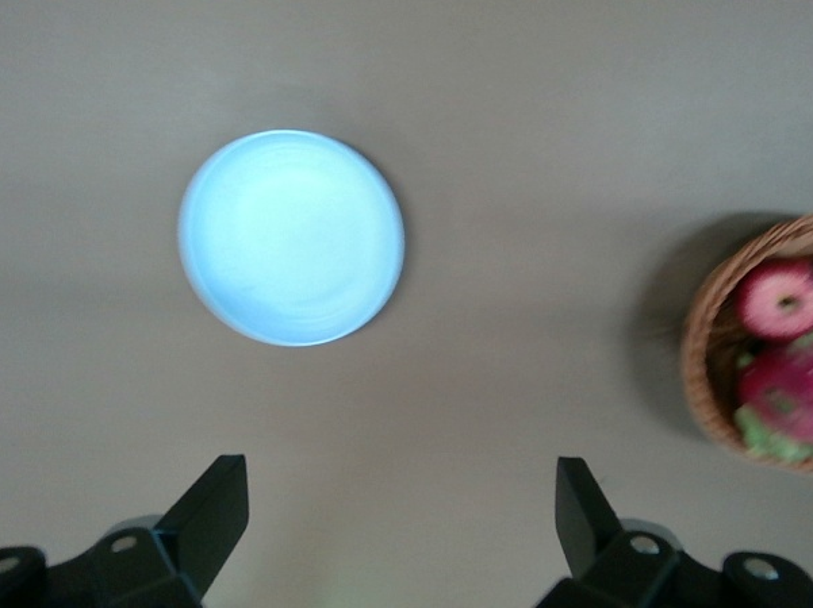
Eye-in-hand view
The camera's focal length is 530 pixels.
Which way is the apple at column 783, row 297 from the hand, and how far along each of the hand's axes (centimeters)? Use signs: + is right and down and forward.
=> (+30.5, -3.1, +28.0)
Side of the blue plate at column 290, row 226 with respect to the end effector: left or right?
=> left
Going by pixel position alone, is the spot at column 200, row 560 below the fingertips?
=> yes
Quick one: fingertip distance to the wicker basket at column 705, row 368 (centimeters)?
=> 44.7
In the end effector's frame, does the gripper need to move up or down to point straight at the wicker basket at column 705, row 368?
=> down
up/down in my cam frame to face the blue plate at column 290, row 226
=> up
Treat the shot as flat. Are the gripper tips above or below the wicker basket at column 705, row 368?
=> below
